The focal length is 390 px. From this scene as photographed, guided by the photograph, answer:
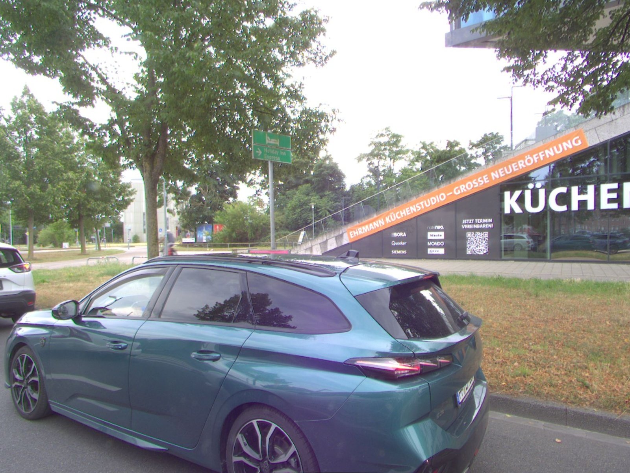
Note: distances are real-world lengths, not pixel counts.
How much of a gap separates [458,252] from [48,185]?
29911 mm

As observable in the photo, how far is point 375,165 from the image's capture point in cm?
5530

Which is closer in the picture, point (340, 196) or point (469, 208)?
point (469, 208)

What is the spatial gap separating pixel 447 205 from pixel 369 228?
4510mm

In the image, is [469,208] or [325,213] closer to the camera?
[469,208]

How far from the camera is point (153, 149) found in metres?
8.73

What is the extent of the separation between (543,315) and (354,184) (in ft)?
158

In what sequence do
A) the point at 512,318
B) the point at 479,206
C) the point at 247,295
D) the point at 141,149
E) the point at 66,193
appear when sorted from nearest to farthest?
the point at 247,295 → the point at 512,318 → the point at 141,149 → the point at 479,206 → the point at 66,193

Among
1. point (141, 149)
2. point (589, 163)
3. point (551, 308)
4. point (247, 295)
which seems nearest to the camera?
point (247, 295)

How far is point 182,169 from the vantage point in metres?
9.52

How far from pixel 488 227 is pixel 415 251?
3737 millimetres

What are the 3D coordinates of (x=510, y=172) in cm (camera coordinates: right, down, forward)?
(863, -270, 1669)

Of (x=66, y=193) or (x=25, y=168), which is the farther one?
(x=66, y=193)

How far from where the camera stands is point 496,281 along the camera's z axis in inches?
402

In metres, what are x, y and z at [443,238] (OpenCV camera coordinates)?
(6.28, 0.10, 18.63)

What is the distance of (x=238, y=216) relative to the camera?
53.1 metres

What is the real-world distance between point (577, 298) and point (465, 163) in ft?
132

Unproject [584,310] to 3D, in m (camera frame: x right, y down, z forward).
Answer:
(4.93, 1.30, 6.79)

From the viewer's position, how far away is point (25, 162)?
29.0m

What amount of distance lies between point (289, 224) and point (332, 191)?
961 centimetres

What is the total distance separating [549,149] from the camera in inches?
620

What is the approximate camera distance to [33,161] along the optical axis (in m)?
29.8

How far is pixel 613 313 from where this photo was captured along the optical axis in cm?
650
